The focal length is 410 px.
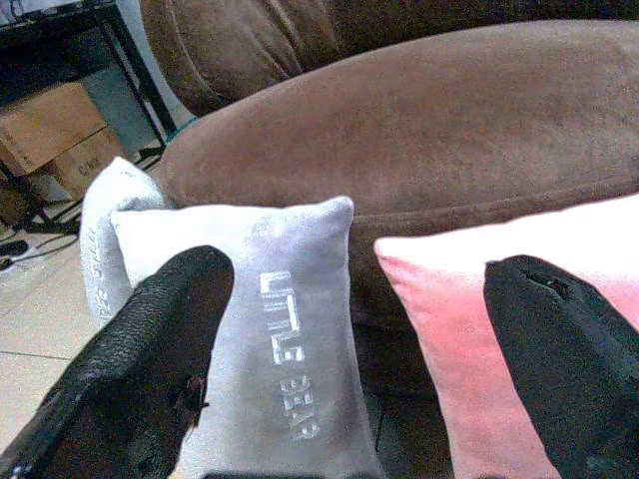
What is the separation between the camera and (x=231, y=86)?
70.3 centimetres

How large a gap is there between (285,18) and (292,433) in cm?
68.1

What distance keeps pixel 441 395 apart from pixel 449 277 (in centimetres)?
10.3

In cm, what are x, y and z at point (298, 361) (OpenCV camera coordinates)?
(-2.0, 9.8, 32.7)

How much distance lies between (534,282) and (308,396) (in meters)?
0.289

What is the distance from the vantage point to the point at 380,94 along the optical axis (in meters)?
0.419

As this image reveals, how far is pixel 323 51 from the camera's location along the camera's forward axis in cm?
77.1

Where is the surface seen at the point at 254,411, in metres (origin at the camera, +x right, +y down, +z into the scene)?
(-0.058, 0.143, 0.339)

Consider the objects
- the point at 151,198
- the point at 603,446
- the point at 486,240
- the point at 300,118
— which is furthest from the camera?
the point at 151,198

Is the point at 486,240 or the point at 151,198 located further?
the point at 151,198

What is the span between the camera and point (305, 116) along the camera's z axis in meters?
0.441

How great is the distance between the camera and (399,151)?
354 mm

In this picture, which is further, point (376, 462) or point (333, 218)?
point (376, 462)

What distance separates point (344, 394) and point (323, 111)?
284 mm

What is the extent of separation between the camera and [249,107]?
0.530 m

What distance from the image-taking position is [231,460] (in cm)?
36.6

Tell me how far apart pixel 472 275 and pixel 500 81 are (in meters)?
0.206

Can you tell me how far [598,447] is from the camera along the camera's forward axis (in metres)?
0.064

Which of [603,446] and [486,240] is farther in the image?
[486,240]

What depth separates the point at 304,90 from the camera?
0.498 metres

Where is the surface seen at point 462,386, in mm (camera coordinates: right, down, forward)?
(102, 107, 296)

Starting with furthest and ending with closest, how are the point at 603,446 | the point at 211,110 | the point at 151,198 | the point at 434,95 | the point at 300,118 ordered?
the point at 211,110 > the point at 151,198 > the point at 300,118 > the point at 434,95 > the point at 603,446

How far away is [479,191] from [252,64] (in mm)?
535
